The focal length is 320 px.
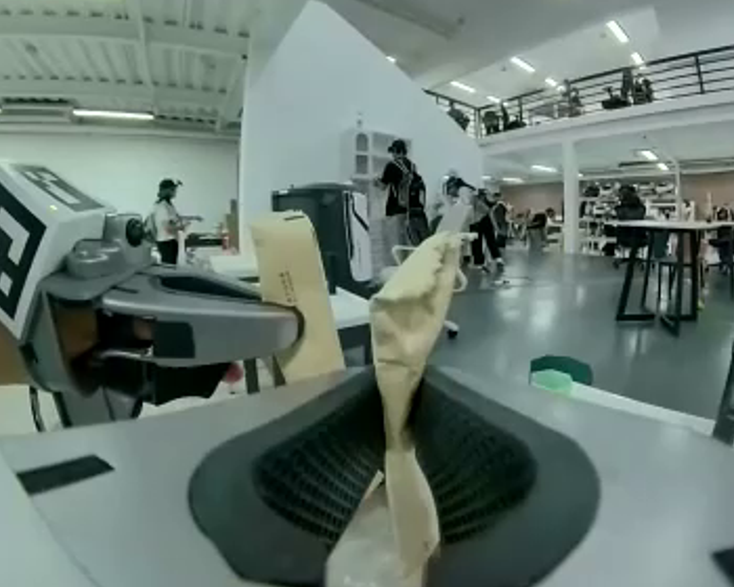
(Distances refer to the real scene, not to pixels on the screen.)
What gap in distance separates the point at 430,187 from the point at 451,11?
4694 mm

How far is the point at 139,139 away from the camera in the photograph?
175.35 inches

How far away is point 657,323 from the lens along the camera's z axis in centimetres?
191.4

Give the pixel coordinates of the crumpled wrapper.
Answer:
(409, 296)

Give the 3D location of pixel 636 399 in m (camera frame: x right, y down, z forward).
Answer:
(1.191, 0.556, 1.180)

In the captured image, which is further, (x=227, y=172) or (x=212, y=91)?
(x=227, y=172)

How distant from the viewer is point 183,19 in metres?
2.061

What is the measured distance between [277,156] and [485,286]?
264.4cm

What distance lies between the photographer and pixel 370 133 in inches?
145.33

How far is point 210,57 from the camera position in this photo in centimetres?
280.6

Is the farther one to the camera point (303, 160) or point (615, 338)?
point (303, 160)

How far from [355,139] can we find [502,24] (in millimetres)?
5587

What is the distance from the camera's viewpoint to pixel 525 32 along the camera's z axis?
5.269 meters

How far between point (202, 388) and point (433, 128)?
509.5 cm

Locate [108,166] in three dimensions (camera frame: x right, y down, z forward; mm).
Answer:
(-4451, -1853, 4345)

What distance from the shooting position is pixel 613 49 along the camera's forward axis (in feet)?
16.662

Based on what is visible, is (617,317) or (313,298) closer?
(313,298)

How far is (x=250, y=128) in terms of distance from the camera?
2455 millimetres
